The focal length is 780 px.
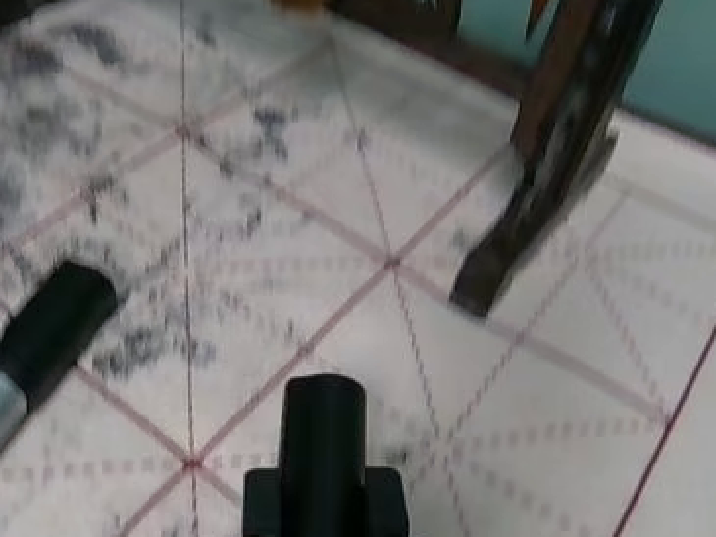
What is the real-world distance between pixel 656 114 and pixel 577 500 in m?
0.195

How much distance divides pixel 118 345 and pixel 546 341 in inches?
5.27

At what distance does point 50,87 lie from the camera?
12.07 inches

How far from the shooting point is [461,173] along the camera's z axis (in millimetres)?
306

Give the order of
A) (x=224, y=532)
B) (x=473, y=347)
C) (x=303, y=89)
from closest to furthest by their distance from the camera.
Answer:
(x=224, y=532), (x=473, y=347), (x=303, y=89)

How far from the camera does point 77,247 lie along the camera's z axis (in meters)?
0.251

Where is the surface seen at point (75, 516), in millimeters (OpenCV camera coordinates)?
(-72, 63, 192)

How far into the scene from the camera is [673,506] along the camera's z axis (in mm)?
219

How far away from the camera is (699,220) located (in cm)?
30.3

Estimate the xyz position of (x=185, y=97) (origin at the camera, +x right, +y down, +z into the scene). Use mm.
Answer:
(-72, -71, 314)

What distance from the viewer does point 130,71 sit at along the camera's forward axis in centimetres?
32.2

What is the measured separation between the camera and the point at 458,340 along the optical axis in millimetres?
248

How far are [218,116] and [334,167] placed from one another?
0.054m

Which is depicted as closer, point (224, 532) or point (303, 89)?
point (224, 532)

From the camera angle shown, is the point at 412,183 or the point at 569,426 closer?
the point at 569,426

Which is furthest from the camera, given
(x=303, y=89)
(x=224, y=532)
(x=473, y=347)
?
(x=303, y=89)

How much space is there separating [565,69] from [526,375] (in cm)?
9.2

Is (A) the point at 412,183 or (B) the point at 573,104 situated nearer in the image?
(B) the point at 573,104

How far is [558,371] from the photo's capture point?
0.246m

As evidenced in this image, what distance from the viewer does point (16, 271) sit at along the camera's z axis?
24.1cm

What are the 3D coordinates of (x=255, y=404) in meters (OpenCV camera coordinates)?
(-0.030, 0.039, 0.222)

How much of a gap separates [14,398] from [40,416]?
0.013 m

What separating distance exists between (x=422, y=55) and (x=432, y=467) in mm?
138
